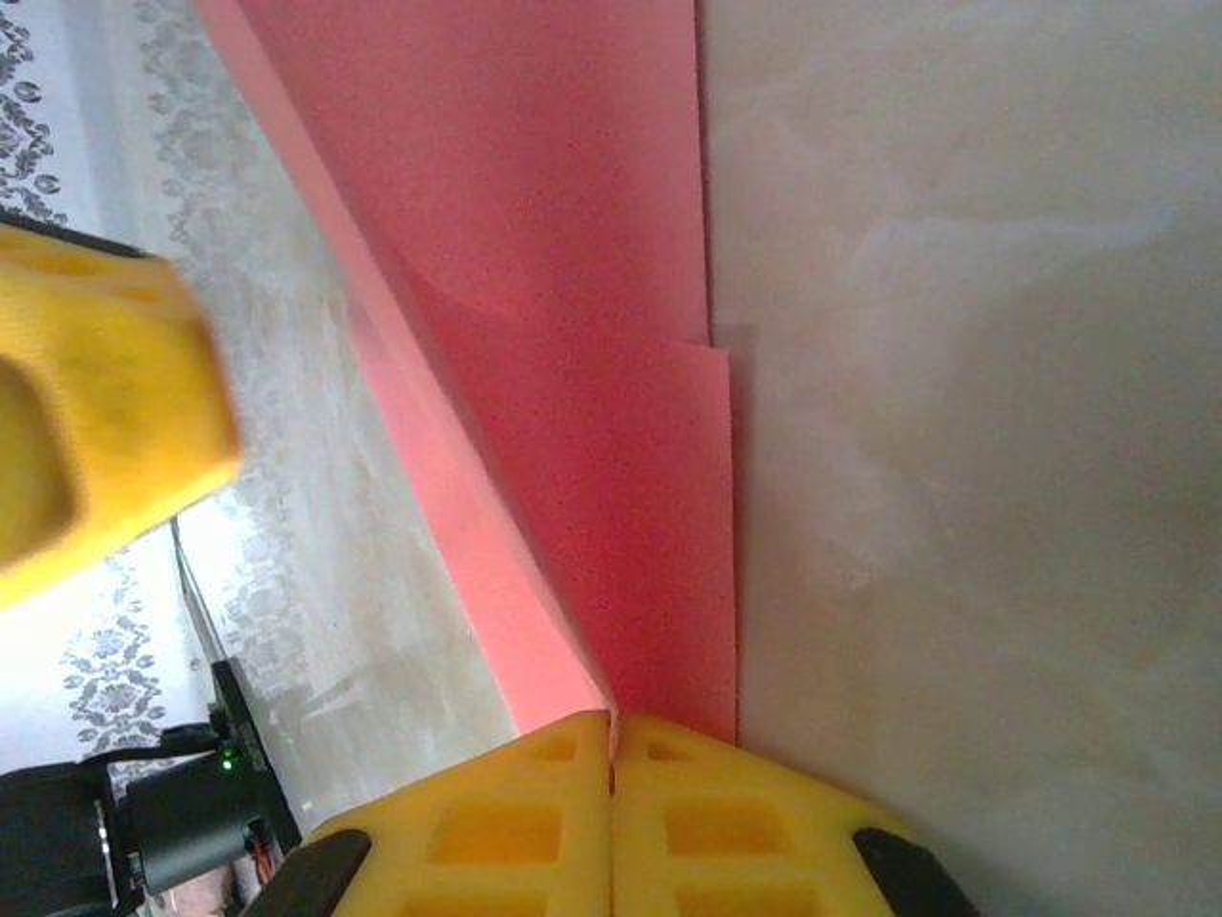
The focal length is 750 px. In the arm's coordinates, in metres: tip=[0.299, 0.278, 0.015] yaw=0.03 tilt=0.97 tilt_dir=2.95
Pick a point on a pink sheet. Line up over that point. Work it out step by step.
Pink sheet: pixel (489, 157)
Spot straight below the gripper: (657, 732)
Error right in the picture ≈ -0.029 m
Error up in the picture ≈ 0.071 m
Picture right, in the arm's axes = (cos(yaw), sin(yaw)) = (cos(0.03), sin(0.03)) = (1.000, 0.030)
Picture up, in the arm's axes = (-sin(yaw), cos(yaw)) = (-0.030, 1.000)
Move = error right × picture right + error up × picture up = -0.029 × (1.000, 0.030) + 0.071 × (-0.030, 1.000) = (-0.031, 0.070) m
Goal = tip + move = (0.299, 0.278) + (-0.031, 0.070) = (0.268, 0.348) m
Distance to move = √((-0.031)² + 0.070²) = 0.077 m
Lined up already (within 0.02 m)? 0.077 ≥ 0.02, so no
